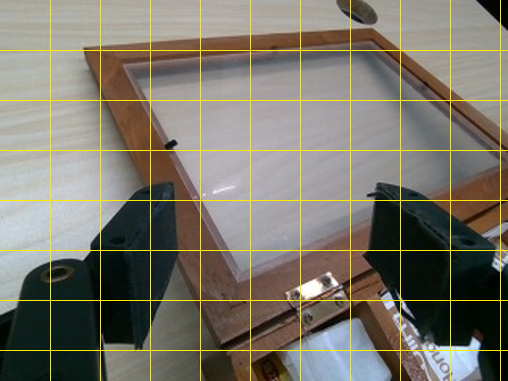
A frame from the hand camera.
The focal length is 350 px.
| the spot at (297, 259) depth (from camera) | 5.8 inches |
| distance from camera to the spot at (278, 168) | 9.0 inches |
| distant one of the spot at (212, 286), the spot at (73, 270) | The spot at (212, 286) |
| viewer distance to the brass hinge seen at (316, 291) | 5.5 inches |
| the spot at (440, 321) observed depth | 2.6 inches |
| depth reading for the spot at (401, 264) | 3.0 inches |
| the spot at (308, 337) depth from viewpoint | 5.4 inches |
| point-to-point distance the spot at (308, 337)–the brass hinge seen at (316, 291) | 0.7 inches |
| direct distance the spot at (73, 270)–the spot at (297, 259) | 3.9 inches |
